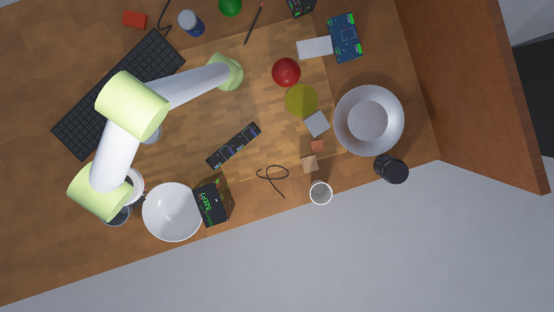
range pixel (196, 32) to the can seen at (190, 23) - 0.07 meters
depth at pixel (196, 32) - 1.23 meters
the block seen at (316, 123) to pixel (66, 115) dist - 0.73 meters
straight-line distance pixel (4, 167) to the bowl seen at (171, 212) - 0.52 meters
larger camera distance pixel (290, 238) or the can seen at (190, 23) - Pixel (290, 238)
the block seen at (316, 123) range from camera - 1.27 meters
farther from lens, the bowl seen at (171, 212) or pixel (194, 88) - The bowl seen at (171, 212)
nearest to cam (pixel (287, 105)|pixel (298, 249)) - Pixel (287, 105)
